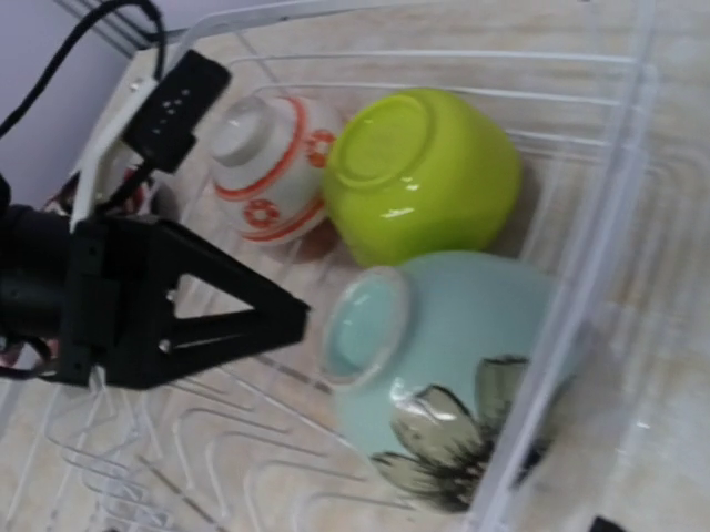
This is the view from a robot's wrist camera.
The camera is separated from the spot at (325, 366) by 22.7 cm.
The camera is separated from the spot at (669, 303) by 24.7 cm.
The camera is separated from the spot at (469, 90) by 31.5 cm.
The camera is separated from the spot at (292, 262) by 39.1 cm.
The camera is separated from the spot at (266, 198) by 34.2 cm.
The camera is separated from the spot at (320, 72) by 45.9 cm.
